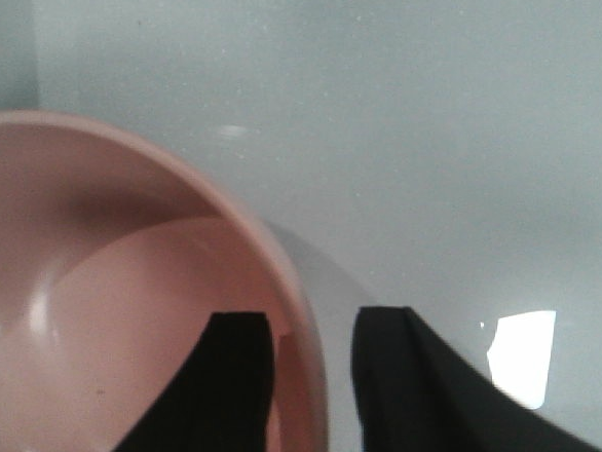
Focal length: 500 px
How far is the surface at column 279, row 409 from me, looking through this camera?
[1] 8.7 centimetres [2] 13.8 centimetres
2

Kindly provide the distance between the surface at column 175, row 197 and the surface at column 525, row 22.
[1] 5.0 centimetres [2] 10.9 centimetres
2

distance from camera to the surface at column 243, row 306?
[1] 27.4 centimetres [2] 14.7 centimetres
2

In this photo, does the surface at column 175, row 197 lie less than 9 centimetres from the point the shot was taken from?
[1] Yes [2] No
2

